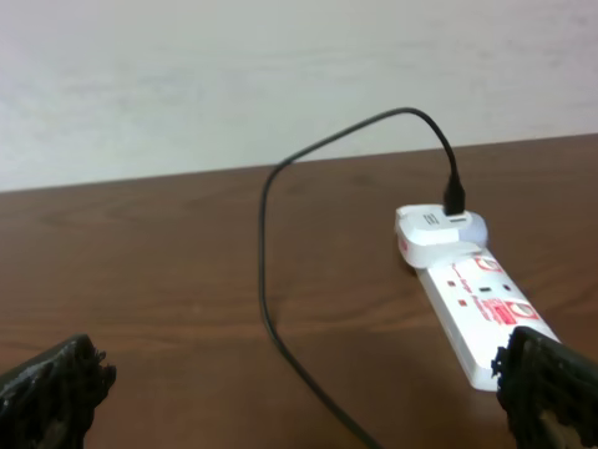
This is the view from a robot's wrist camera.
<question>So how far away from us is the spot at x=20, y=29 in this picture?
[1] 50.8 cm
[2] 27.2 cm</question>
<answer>[1] 50.8 cm</answer>
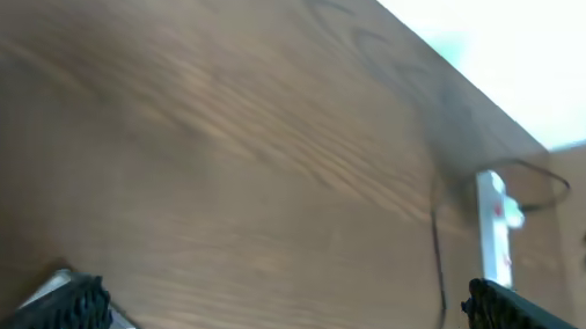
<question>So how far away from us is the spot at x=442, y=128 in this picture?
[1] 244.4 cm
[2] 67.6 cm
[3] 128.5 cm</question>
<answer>[2] 67.6 cm</answer>
